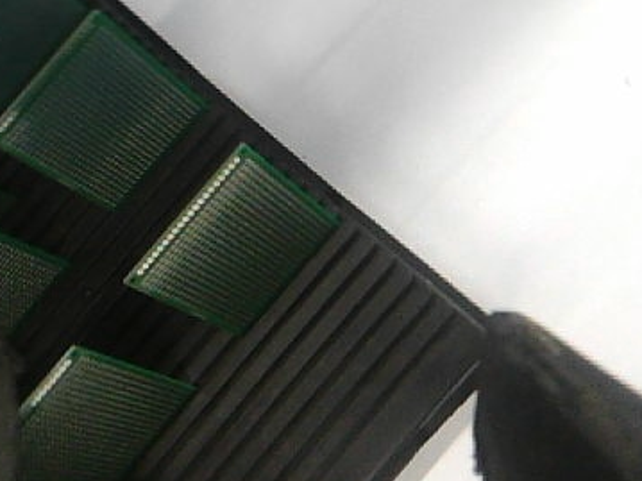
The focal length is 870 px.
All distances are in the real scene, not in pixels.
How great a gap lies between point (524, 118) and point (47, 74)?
19.8 cm

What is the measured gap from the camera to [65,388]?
0.946ft

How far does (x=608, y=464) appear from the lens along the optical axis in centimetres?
8.9

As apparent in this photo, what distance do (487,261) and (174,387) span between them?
13.5 cm

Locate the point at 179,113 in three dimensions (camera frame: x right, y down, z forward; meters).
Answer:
(-0.057, -0.052, 0.351)

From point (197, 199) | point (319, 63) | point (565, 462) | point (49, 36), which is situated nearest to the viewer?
point (565, 462)

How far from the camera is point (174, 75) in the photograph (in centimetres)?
33.7

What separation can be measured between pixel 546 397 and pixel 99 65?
24.5cm

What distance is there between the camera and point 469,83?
383 mm

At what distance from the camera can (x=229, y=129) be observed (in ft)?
1.16

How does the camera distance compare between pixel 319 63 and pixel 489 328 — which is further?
pixel 319 63

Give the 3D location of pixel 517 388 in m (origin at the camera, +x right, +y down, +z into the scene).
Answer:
(0.023, 0.017, 0.108)

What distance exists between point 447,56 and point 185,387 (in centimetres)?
18.0

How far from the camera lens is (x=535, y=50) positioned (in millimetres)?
382

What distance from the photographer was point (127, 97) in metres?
0.33

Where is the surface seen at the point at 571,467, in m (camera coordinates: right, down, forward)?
(0.026, 0.023, 0.097)

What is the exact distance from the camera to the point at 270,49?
39.6cm

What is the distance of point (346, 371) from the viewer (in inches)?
13.15

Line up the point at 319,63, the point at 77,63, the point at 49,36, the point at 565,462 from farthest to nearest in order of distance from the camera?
1. the point at 319,63
2. the point at 49,36
3. the point at 77,63
4. the point at 565,462

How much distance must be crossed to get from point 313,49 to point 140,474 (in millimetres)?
196

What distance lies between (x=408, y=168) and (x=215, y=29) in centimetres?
11.2

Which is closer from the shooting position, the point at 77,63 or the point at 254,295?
the point at 77,63
